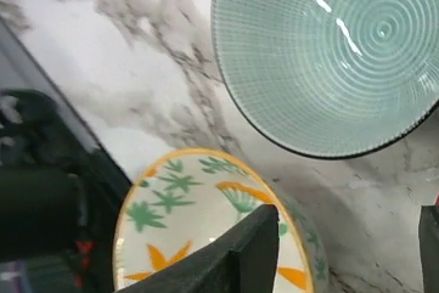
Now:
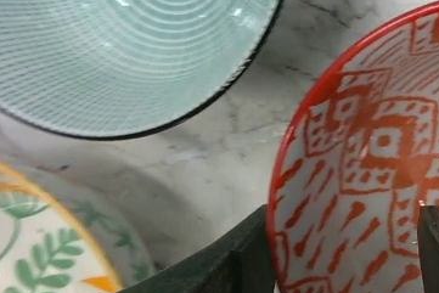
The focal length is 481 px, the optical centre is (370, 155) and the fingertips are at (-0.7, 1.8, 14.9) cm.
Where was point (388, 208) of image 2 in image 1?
out of view
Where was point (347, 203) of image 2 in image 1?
out of view
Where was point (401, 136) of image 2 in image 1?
out of view
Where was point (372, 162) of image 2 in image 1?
out of view
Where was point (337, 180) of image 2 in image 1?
out of view
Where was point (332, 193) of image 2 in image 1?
out of view
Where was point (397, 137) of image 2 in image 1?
out of view
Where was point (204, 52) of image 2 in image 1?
[394, 104]
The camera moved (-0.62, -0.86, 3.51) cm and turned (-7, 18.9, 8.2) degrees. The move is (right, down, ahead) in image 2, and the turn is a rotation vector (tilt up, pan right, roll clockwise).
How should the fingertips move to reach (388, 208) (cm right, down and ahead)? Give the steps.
Match in image 1: out of view, so can't triangulate
Depth by eye ≈ 15.3 cm
Right of the camera = (x - centre x) · depth / focal length = (388 - 370) · 15.3 / 481 = 0.6 cm
Down from the camera = (y - centre y) · depth / focal length = (208 - 155) · 15.3 / 481 = 1.7 cm
From the fingertips = (right, down, depth) - fingertips = (0.6, 1.7, 15.3) - (-0.7, 1.8, 14.9) = (1.3, -0.1, 0.4) cm
Would closing now pinch that exact spot? yes
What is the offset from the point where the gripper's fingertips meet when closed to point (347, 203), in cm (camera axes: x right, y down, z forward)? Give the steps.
Match in image 1: out of view, so can't triangulate
Depth by eye ≈ 14.3 cm
Right of the camera = (x - centre x) · depth / focal length = (347 - 370) · 14.3 / 481 = -0.7 cm
Down from the camera = (y - centre y) · depth / focal length = (203 - 155) · 14.3 / 481 = 1.4 cm
From the fingertips = (right, down, depth) - fingertips = (-0.7, 1.4, 14.3) - (-0.7, 1.8, 14.9) = (0.0, -0.4, -0.6) cm
Would closing now pinch that exact spot? yes
